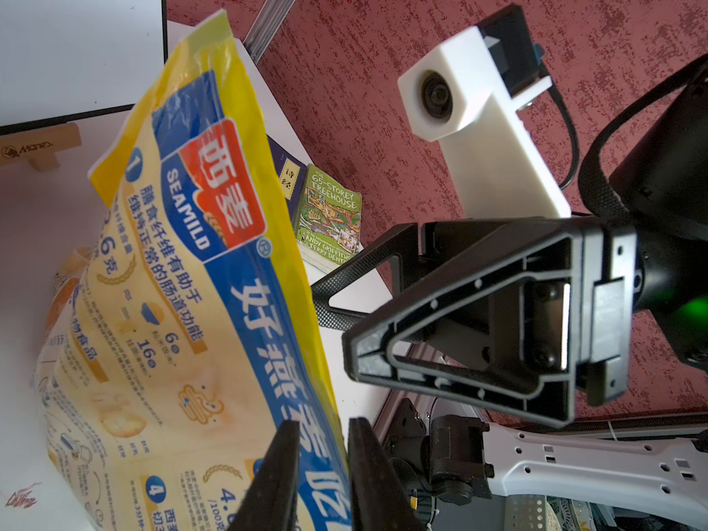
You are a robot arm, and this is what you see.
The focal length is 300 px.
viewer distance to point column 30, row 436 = 202 mm
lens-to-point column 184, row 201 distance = 96 mm
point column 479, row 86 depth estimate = 123 mm
